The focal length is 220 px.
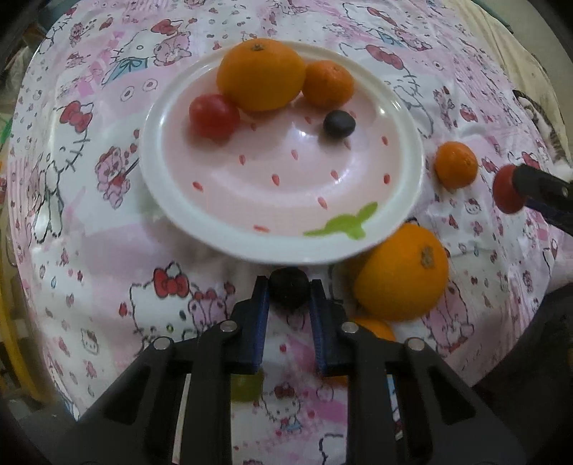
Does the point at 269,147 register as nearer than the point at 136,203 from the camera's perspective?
No

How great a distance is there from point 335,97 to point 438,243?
0.124m

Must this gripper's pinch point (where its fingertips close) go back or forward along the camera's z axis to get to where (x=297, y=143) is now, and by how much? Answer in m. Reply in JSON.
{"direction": "forward", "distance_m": 0.019}

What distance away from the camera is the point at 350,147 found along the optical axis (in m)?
0.155

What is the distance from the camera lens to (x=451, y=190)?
160mm

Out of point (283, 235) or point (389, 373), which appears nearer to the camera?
point (389, 373)

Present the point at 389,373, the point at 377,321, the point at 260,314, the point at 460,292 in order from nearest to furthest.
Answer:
the point at 389,373 → the point at 260,314 → the point at 377,321 → the point at 460,292

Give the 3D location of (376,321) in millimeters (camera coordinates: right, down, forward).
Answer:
(50, 52, 109)

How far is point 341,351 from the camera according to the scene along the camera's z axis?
0.069 meters

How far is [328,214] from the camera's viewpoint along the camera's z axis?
0.132 meters

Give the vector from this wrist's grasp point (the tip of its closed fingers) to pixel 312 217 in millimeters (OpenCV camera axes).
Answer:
(15, -42, 0)

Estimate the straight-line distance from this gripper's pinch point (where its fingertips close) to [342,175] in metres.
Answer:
0.084

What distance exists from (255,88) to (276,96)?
0.051 feet

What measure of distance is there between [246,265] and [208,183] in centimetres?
5.5

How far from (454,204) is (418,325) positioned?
0.112 meters

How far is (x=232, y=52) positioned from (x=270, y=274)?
0.148 metres

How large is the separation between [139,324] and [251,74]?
0.548ft

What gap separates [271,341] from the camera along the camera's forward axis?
0.389ft

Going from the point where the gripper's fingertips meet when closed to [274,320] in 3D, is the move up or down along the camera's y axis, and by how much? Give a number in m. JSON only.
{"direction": "down", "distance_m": 0.019}

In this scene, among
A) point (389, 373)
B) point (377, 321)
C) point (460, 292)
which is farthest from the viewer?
point (460, 292)

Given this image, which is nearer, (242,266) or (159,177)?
(159,177)

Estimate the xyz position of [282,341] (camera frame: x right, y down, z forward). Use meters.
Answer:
(-0.004, 0.066, 0.119)

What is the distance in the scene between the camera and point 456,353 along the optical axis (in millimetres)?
114

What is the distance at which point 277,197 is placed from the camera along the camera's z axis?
136 millimetres

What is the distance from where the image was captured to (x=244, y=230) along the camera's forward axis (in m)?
0.111

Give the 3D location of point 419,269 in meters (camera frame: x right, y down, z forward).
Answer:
(0.065, 0.020, 0.095)

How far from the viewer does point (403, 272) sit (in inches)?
3.81
